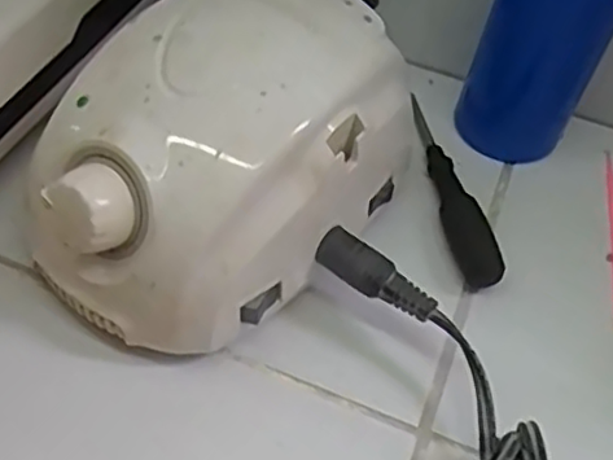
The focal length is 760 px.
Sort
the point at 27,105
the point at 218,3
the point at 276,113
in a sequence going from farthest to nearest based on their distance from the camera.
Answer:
the point at 27,105
the point at 218,3
the point at 276,113

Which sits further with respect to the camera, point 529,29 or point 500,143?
point 500,143

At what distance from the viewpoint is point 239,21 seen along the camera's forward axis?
0.272 meters

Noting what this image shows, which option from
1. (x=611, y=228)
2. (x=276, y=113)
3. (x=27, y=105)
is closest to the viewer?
(x=276, y=113)

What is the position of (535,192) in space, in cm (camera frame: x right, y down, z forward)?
(10.3, -1.7, 35.2)

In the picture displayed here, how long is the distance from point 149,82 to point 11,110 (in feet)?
0.259

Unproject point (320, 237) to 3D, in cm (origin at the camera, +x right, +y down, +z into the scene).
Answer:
(0.5, 0.3, 28.0)

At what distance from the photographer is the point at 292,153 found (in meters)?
0.254

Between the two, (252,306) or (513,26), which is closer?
(252,306)

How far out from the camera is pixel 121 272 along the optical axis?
25.2cm

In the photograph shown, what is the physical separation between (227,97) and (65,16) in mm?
104

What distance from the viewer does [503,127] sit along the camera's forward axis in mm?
354

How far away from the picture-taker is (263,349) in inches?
11.21

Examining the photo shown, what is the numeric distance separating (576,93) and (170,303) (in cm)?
20.3

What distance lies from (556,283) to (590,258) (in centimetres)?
2.1

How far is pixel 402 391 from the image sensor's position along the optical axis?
282 mm

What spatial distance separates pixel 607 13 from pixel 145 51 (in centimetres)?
17.9

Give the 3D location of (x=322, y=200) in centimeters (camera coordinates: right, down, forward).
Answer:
(0.5, -1.0, 26.8)

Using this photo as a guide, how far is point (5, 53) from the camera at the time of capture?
27.8 centimetres

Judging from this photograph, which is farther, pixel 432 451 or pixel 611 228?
pixel 611 228

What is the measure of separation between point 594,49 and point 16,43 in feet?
0.763

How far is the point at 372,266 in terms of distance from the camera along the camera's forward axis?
27.5 cm

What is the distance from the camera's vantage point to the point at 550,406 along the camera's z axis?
0.286 metres
